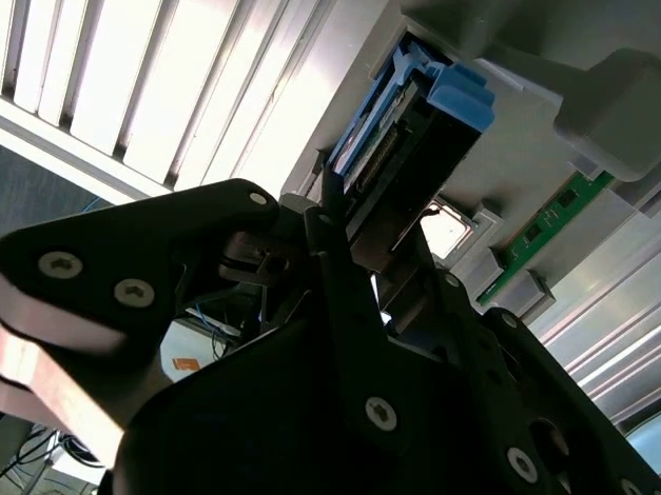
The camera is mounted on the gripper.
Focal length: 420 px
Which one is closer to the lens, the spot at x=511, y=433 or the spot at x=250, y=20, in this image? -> The spot at x=511, y=433
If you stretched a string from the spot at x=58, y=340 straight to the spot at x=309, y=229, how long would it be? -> Approximately 6.0 centimeters
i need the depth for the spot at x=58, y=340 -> Approximately 6.4 centimeters
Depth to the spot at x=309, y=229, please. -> Approximately 10.8 centimeters
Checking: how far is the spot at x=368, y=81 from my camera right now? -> Approximately 24.7 centimeters
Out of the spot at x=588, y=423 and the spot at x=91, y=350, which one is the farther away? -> The spot at x=588, y=423
